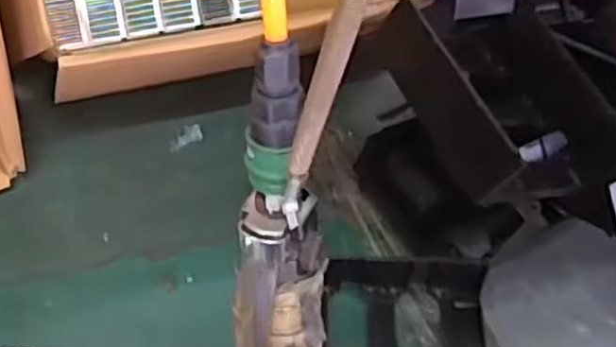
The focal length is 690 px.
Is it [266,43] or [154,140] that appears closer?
[266,43]

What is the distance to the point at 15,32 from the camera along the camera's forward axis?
0.505 m

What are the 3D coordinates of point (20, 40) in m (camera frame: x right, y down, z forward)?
(-0.218, -0.102, 0.509)

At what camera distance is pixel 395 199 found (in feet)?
1.906

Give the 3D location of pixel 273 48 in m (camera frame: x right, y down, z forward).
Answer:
(-0.014, -0.046, 0.262)

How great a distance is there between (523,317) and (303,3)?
37.7 cm

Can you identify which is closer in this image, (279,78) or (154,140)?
(279,78)

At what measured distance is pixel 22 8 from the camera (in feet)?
1.649

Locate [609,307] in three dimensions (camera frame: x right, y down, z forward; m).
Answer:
(0.228, 0.105, 0.573)

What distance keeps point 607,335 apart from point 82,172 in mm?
422

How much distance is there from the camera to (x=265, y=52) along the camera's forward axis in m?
0.262

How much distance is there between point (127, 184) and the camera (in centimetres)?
54.5

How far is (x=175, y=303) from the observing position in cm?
49.6

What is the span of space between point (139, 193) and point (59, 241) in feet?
0.245

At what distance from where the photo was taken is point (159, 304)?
494 millimetres

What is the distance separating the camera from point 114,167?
0.551m

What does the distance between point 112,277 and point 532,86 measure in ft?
1.085

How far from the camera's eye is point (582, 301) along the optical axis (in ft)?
1.867

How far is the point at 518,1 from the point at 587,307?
0.771 ft

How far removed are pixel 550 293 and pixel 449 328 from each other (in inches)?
4.08
